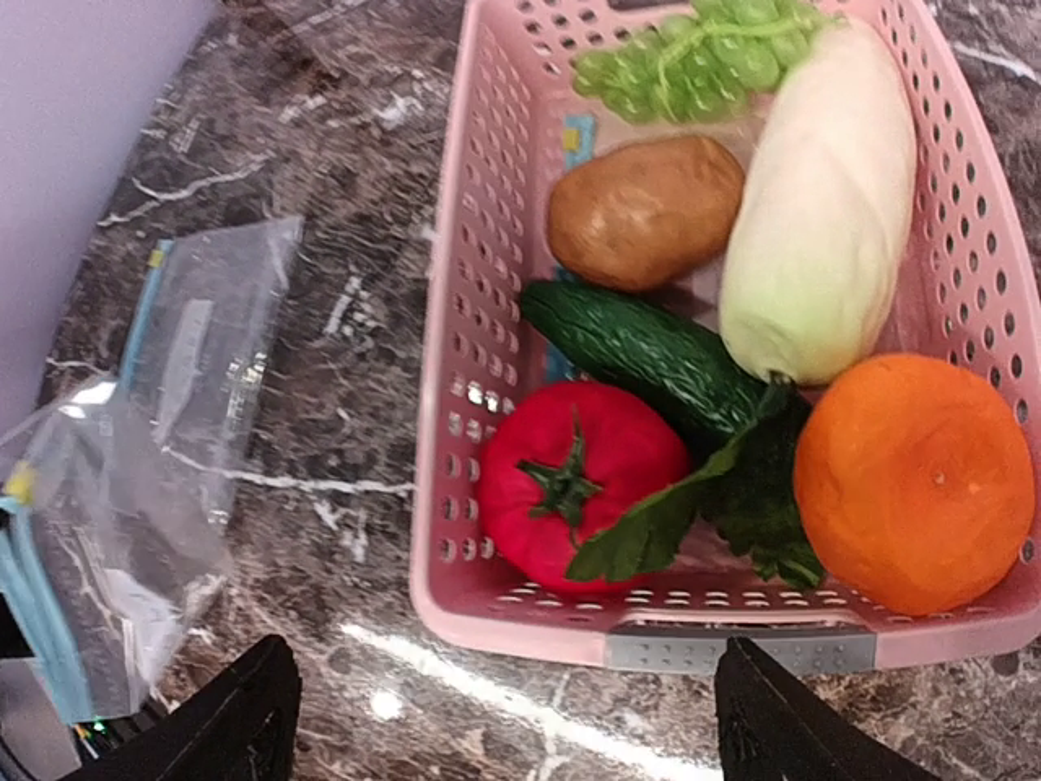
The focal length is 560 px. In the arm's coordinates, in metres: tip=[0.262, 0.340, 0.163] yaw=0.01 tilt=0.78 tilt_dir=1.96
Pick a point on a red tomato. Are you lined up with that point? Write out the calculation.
Red tomato: pixel (583, 448)
Spot straight below the gripper: (588, 621)
Error right in the picture ≈ -0.002 m
Error up in the picture ≈ 0.055 m
Picture right, in the arm's axes = (cos(yaw), sin(yaw)) = (cos(0.01), sin(0.01)) = (1.000, 0.010)
Picture up, in the arm's axes = (-sin(yaw), cos(yaw)) = (-0.010, 1.000)
Move = error right × picture right + error up × picture up = -0.002 × (1.000, 0.010) + 0.055 × (-0.010, 1.000) = (-0.003, 0.055) m
New position = tip + move = (0.262, 0.340) + (-0.003, 0.055) = (0.259, 0.395) m
Length of the move = √((-0.003)² + 0.055²) = 0.055 m
Lined up (within 0.02 m)? 0.055 ≥ 0.02, so no
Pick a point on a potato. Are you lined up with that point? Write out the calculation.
Potato: pixel (641, 215)
Spot straight below the gripper: (588, 621)
Error right in the picture ≈ 0.023 m
Error up in the picture ≈ 0.144 m
Picture right, in the arm's axes = (cos(yaw), sin(yaw)) = (cos(0.01), sin(0.01)) = (1.000, 0.010)
Picture up, in the arm's axes = (-sin(yaw), cos(yaw)) = (-0.010, 1.000)
Move = error right × picture right + error up × picture up = 0.023 × (1.000, 0.010) + 0.144 × (-0.010, 1.000) = (0.022, 0.144) m
New position = tip + move = (0.262, 0.340) + (0.022, 0.144) = (0.284, 0.484) m
Length of the move = √(0.022² + 0.144²) = 0.146 m
Lined up (within 0.02 m)? 0.146 ≥ 0.02, so no
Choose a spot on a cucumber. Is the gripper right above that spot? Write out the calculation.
Cucumber: pixel (627, 342)
Spot straight below the gripper: (588, 621)
Error right in the picture ≈ 0.010 m
Error up in the picture ≈ 0.099 m
Picture right, in the arm's axes = (cos(yaw), sin(yaw)) = (cos(0.01), sin(0.01)) = (1.000, 0.010)
Picture up, in the arm's axes = (-sin(yaw), cos(yaw)) = (-0.010, 1.000)
Move = error right × picture right + error up × picture up = 0.010 × (1.000, 0.010) + 0.099 × (-0.010, 1.000) = (0.009, 0.099) m
New position = tip + move = (0.262, 0.340) + (0.009, 0.099) = (0.271, 0.439) m
Length of the move = √(0.009² + 0.099²) = 0.099 m
Lined up (within 0.02 m)? 0.099 ≥ 0.02, so no
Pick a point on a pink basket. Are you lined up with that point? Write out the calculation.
Pink basket: pixel (966, 301)
Spot straight below the gripper: (588, 621)
Error right in the picture ≈ 0.150 m
Error up in the picture ≈ 0.100 m
Picture right, in the arm's axes = (cos(yaw), sin(yaw)) = (cos(0.01), sin(0.01)) = (1.000, 0.010)
Picture up, in the arm's axes = (-sin(yaw), cos(yaw)) = (-0.010, 1.000)
Move = error right × picture right + error up × picture up = 0.150 × (1.000, 0.010) + 0.100 × (-0.010, 1.000) = (0.149, 0.102) m
New position = tip + move = (0.262, 0.340) + (0.149, 0.102) = (0.411, 0.442) m
Length of the move = √(0.149² + 0.102²) = 0.181 m
Lined up (within 0.02 m)? 0.181 ≥ 0.02, so no
